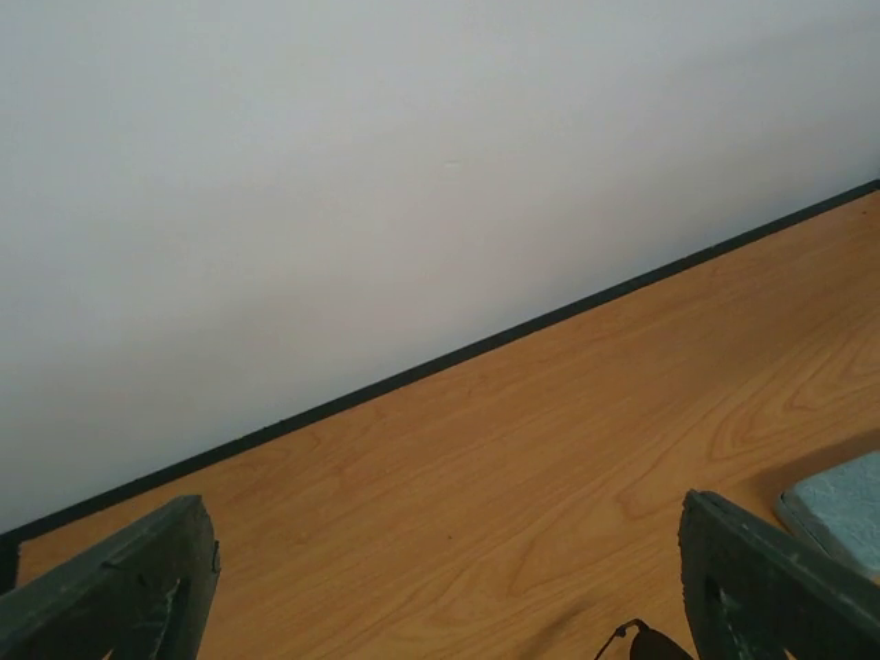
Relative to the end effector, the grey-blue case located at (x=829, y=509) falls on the right.
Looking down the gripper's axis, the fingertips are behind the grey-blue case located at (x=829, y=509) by 20.4 cm.
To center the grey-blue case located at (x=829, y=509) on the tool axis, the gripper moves 25.9 cm to the right and 18.4 cm down.
